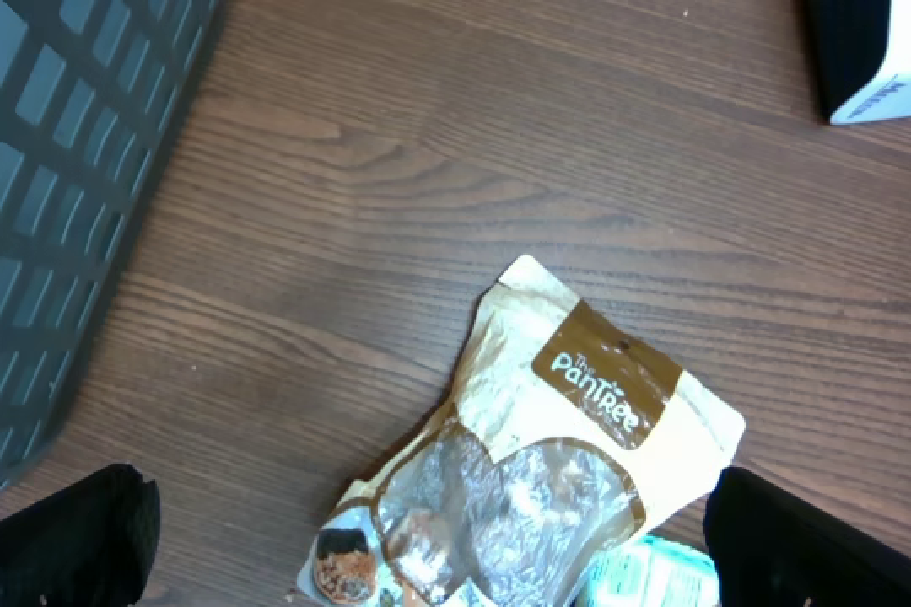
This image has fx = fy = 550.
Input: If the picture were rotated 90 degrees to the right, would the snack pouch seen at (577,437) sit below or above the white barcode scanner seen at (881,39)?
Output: above
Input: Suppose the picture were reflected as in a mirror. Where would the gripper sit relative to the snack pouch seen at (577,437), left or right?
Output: right
